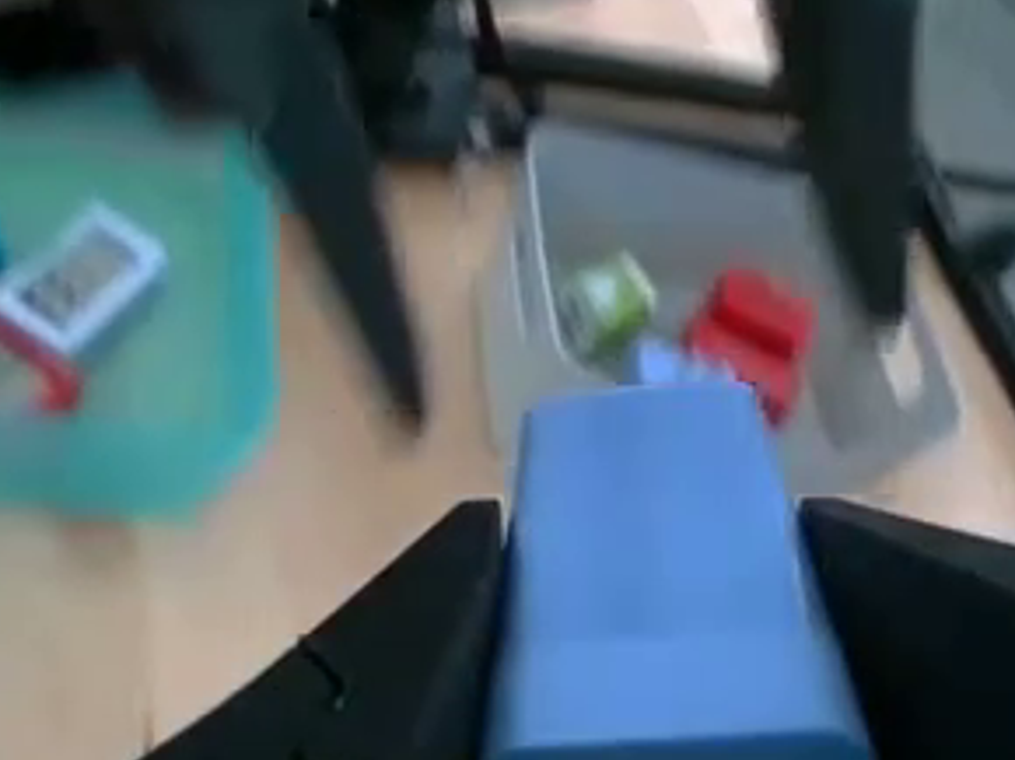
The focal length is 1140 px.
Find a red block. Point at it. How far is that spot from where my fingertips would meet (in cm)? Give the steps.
Where the fingertips would meet: pixel (667, 557), depth ~ 10.9 cm
Red block: pixel (712, 348), depth ~ 50.1 cm
Forward = object depth - fingertip depth = 50.1 - 10.9 = 39.2 cm
Right of the fingertips ~ 5.8 cm
Down from the fingertips ~ -2.5 cm
Straight-line distance = sqrt(forward**2 + right**2 + down**2) = sqrt(39.2**2 + 5.8**2 + (-2.5)**2) = 39.7 cm
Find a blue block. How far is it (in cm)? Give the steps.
Location: (673, 751)
Edge pixels: (495, 691), (848, 691)
Size in pixels = 848 - 495 = 353 px
True size ~ 2.4 cm
Distance from the camera = focal length * true size / size in pixels = 1140 * 2.4 / 353 = 7.8 cm
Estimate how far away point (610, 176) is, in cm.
51.2
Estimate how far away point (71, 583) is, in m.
0.373
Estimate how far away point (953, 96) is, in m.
2.708
